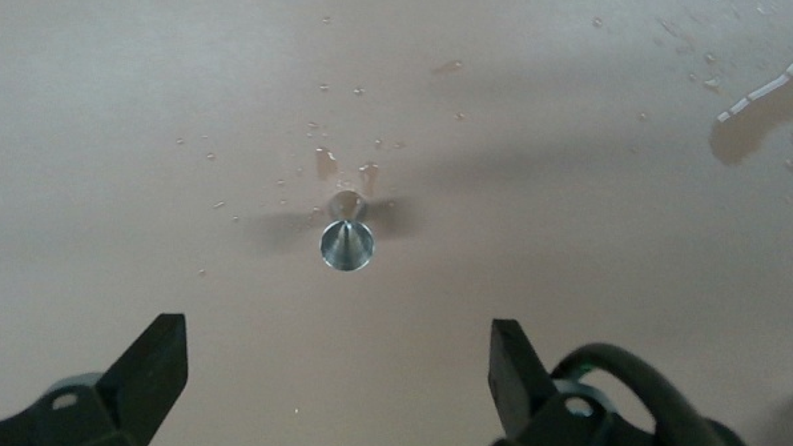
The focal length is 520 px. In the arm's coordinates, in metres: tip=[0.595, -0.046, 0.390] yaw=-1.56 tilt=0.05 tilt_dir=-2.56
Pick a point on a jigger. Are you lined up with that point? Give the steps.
Jigger: pixel (346, 241)
Going straight down, the gripper lands at: (352, 160)
Error right in the image ~ -0.006 m
Error up in the image ~ -0.057 m
Image right, in the arm's axes = (cos(yaw), sin(yaw)) = (cos(-1.56), sin(-1.56)) = (0.011, -1.000)
Image up, in the arm's axes = (-sin(yaw), cos(yaw)) = (1.000, 0.011)
Move = error right * image right + error up * image up = -0.006 * (0.011, -1.000) + (-0.057) * (1.000, 0.011) = (-0.057, 0.005) m
New position = tip + move = (0.595, -0.046) + (-0.057, 0.005) = (0.538, -0.041) m
Distance to move = sqrt((-0.057)**2 + 0.005**2) = 0.057 m
Lined up (within 0.02 m)? 0.057 >= 0.02, so no
